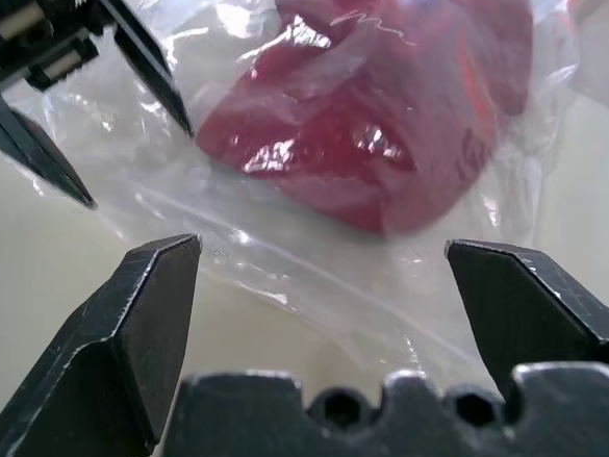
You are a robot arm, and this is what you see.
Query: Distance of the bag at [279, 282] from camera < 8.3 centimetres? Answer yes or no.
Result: no
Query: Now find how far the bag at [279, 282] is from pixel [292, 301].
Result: roughly 1.0 centimetres
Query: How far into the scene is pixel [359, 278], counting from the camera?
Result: roughly 16.6 centimetres
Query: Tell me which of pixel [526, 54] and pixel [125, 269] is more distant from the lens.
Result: pixel [526, 54]
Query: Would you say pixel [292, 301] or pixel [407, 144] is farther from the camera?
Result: pixel [407, 144]
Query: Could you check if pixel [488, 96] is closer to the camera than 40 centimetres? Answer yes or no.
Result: yes
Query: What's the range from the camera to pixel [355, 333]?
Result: roughly 15.3 centimetres
